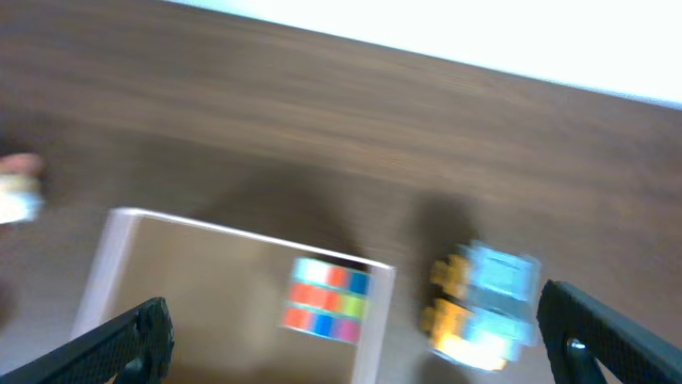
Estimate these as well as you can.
1. What distance is the spot at pixel <531, 33> from the camera at? Use a full sentence.
Along the camera's viewing axis, the spot at pixel <531, 33> is 31.0 cm out.
2. What distance is the spot at pixel <359, 181> from the camera at? Use a full sentence.
Along the camera's viewing axis, the spot at pixel <359, 181> is 34.7 cm out.
3. What distance is the spot at pixel <129, 24> from the camera at? Use a full sentence.
Along the camera's viewing axis, the spot at pixel <129, 24> is 36.6 cm out.
4. What distance is the spot at pixel <74, 134> from the camera at? Use a full sentence.
Along the camera's viewing axis, the spot at pixel <74, 134> is 34.3 cm out.
5. What distance is the spot at pixel <480, 330> from the camera at? Use a full sentence.
Along the camera's viewing axis, the spot at pixel <480, 330> is 25.4 cm out.
6. What distance is the spot at pixel <522, 308> from the camera at? Use a full sentence.
Along the camera's viewing axis, the spot at pixel <522, 308> is 26.4 cm out.
7. What's the depth of the spot at pixel <417, 82> in this frame? Use a full sentence.
The depth at the spot at pixel <417, 82> is 36.7 cm.
8. How far off is the spot at pixel <522, 308> from the spot at pixel <359, 181>? Use a full sentence.
The Euclidean distance from the spot at pixel <359, 181> to the spot at pixel <522, 308> measures 17.7 cm.
